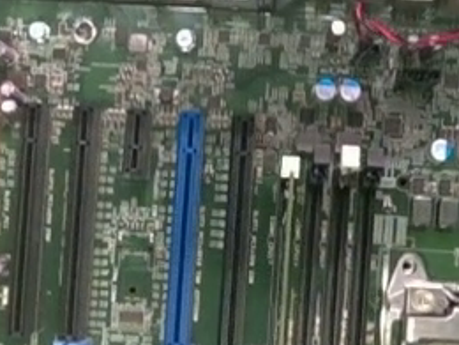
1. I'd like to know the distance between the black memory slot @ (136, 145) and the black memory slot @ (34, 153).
4.0 cm
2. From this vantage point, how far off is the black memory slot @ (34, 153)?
26.7 cm
